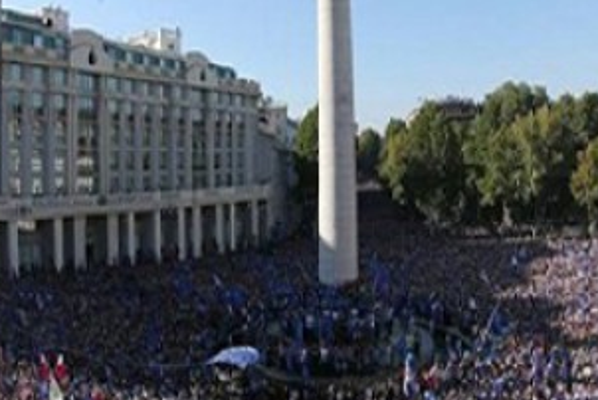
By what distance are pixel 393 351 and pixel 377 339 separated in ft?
4.77

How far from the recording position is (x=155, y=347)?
1160 inches

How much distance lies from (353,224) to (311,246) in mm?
19867

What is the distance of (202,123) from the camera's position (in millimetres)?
67446

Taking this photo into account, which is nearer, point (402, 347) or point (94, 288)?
point (402, 347)

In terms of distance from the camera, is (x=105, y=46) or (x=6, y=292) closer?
(x=6, y=292)

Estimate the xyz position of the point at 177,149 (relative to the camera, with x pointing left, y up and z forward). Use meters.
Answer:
(9.67, 4.04, 63.77)

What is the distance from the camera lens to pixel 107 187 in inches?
2250

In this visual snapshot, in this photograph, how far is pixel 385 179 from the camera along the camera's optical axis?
77421 mm

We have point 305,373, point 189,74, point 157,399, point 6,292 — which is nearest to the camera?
point 157,399

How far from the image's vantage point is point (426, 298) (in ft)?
116

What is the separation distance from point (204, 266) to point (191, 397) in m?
25.2

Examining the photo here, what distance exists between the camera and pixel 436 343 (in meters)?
33.1

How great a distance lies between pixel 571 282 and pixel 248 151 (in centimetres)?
4134

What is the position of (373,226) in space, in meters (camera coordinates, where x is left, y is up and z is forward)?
(-6.73, -2.39, 72.35)

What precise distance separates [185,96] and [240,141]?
9.05 metres

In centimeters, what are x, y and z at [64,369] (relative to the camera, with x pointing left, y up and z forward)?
(712, -513, 2462)

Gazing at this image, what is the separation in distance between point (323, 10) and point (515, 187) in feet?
101

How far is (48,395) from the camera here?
76.5 feet

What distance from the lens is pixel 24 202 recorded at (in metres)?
49.0

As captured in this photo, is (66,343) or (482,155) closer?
(66,343)

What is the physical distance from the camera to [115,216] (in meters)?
56.2

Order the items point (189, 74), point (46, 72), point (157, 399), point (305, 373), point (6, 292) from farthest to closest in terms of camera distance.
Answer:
point (189, 74) → point (46, 72) → point (6, 292) → point (305, 373) → point (157, 399)
